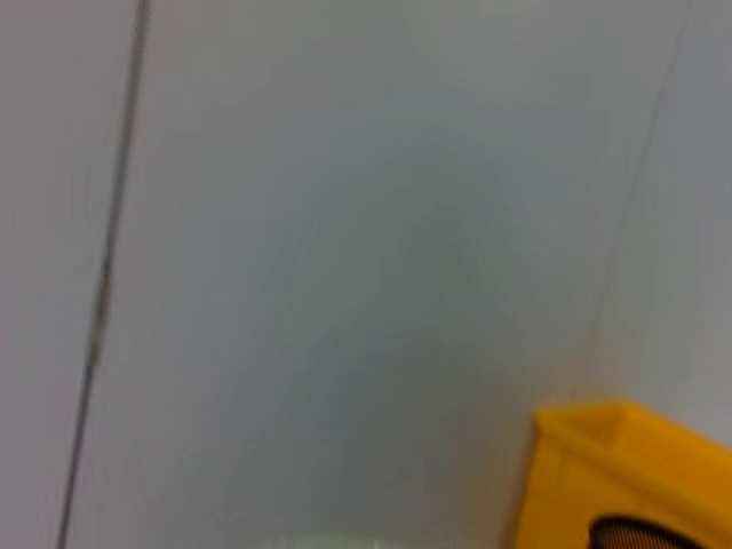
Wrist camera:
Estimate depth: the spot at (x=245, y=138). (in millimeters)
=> roughly 315 mm
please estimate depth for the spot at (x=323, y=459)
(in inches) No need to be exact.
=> roughly 16 in
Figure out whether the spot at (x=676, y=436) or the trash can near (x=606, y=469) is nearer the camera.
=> the trash can near (x=606, y=469)
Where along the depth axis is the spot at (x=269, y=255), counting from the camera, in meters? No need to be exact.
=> roughly 0.34 m
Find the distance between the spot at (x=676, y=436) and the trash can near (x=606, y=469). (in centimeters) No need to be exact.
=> roughly 13 cm
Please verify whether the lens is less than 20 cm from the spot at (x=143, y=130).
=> no
